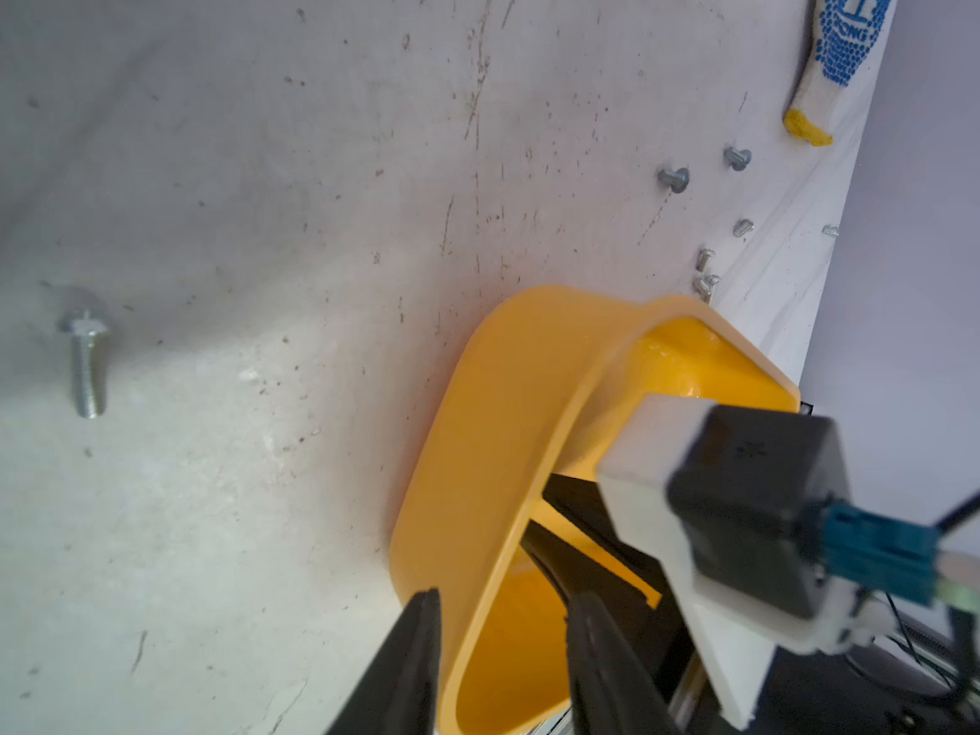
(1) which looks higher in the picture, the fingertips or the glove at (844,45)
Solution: the glove at (844,45)
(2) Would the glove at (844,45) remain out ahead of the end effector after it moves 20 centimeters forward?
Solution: yes
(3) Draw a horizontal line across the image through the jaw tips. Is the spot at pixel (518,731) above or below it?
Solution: below
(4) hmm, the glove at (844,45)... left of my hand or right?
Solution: right
